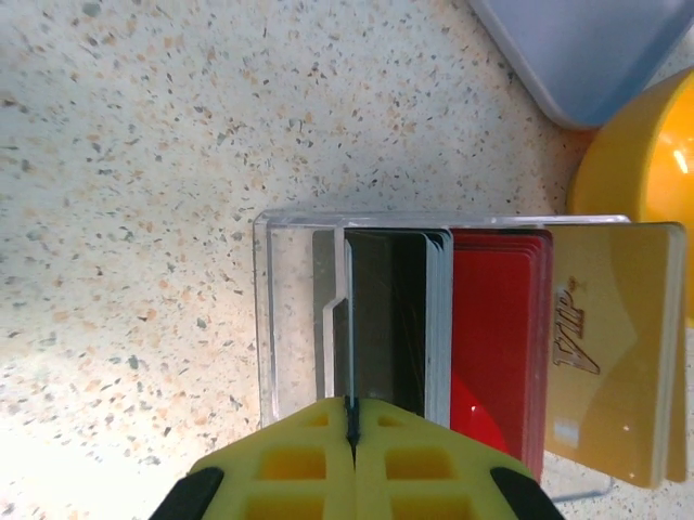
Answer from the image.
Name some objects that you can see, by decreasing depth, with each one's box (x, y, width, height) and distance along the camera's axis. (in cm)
gray plastic tray: [470, 0, 224, 129], 20.4 cm
clear plastic card holder: [254, 210, 375, 292], 17.0 cm
yellow bowl: [567, 67, 127, 259], 15.3 cm
gold VIP card: [545, 223, 141, 264], 14.0 cm
red plastic card: [451, 230, 101, 247], 13.6 cm
black card: [345, 230, 82, 186], 12.6 cm

